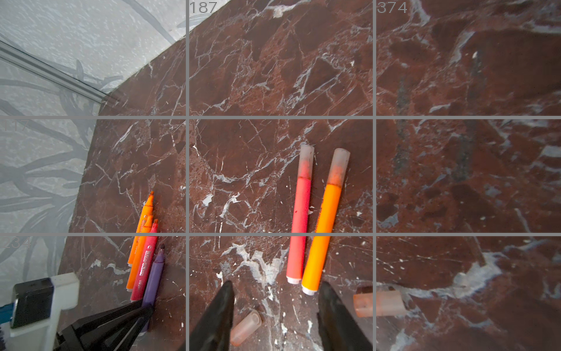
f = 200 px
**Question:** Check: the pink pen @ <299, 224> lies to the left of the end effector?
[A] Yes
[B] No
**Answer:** B

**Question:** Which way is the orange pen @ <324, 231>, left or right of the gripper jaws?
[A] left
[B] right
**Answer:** B

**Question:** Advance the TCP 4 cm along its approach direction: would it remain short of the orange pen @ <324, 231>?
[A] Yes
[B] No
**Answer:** A

